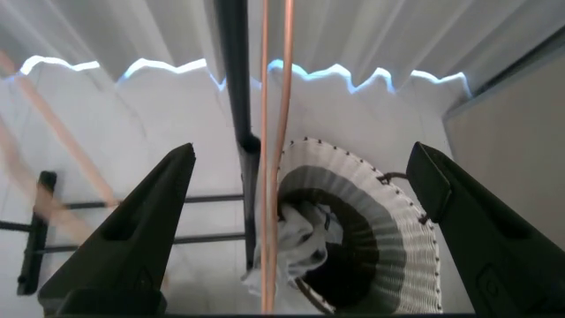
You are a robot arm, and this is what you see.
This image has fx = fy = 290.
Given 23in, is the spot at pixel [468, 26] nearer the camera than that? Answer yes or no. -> no
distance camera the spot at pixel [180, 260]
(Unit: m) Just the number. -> 0.98
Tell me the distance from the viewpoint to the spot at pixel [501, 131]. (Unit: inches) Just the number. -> 40
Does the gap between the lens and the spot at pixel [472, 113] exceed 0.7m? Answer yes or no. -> yes
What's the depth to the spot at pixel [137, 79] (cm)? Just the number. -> 118
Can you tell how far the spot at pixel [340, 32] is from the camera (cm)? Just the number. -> 102
